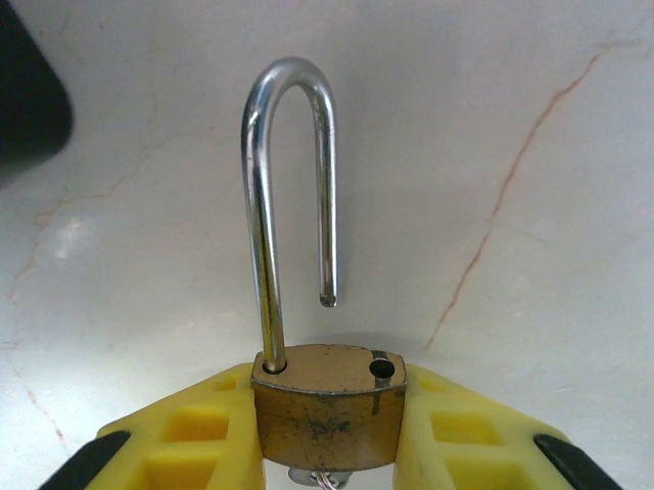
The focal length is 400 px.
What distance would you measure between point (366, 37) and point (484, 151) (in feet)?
0.11

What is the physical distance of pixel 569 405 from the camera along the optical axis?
10.3 centimetres

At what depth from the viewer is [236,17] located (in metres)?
0.08

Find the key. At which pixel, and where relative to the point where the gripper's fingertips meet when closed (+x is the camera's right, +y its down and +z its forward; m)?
[322,476], offset (-0.002, 0.018, -0.005)

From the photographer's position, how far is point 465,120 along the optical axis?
0.263 feet

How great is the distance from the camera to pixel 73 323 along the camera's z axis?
111mm

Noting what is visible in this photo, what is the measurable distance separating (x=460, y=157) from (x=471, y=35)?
0.075 ft

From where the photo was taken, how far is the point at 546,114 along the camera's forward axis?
0.08 meters

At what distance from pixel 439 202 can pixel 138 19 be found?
7.2 centimetres

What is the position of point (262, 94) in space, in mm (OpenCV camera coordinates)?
(-10, -24, 64)

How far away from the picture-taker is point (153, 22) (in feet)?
0.26

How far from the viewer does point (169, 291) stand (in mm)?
104

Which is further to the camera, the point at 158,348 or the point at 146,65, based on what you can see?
the point at 158,348

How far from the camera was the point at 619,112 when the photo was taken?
0.08 m

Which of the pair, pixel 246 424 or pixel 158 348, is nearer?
pixel 246 424

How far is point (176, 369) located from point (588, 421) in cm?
11.2

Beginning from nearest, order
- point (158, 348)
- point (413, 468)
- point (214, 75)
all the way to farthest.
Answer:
point (413, 468), point (214, 75), point (158, 348)

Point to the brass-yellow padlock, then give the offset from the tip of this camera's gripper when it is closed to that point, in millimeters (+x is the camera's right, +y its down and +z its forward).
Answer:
[327,413], offset (-1, -1, -16)

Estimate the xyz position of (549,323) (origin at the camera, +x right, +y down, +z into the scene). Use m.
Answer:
(0.053, 0.019, 0.095)
